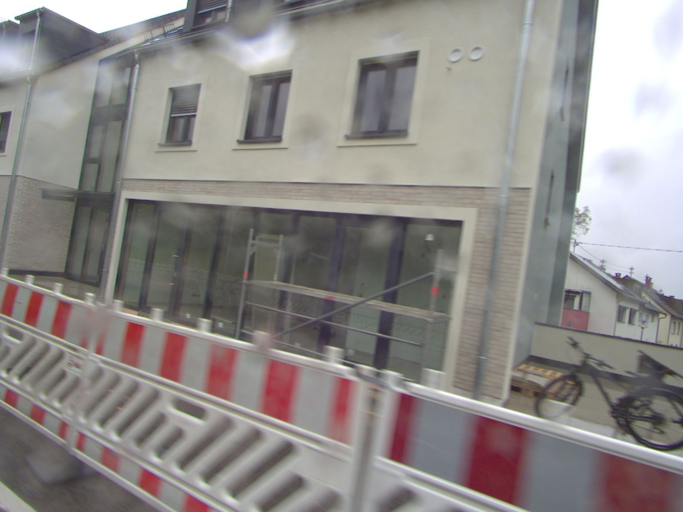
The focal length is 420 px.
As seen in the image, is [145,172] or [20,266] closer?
[145,172]

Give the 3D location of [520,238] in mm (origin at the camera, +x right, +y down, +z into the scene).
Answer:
(2376, -219, 5648)

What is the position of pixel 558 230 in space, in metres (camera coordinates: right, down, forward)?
(7.61, -0.85, 14.98)

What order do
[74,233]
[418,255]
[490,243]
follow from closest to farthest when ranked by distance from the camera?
1. [490,243]
2. [418,255]
3. [74,233]

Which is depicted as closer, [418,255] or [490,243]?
[490,243]

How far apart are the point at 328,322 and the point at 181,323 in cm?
385

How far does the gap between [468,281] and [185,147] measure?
21.9 feet

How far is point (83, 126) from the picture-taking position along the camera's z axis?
1448 centimetres

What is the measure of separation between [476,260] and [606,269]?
4850cm

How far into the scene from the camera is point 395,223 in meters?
6.69

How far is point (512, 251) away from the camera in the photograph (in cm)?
568

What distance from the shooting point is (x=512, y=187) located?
5.77 meters

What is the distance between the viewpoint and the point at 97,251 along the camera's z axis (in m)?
15.3

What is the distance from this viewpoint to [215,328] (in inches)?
336

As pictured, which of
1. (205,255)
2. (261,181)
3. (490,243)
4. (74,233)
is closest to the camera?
(490,243)

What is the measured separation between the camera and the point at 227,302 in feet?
42.9

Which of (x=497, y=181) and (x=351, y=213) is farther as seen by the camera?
(x=351, y=213)

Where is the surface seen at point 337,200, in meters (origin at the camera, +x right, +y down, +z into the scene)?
(-0.06, -0.90, 7.11)

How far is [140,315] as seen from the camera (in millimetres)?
9565

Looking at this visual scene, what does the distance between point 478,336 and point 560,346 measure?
23.5 ft

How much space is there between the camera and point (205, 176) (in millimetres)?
8866

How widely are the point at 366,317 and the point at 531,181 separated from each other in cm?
426

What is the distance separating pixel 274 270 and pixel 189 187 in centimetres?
284
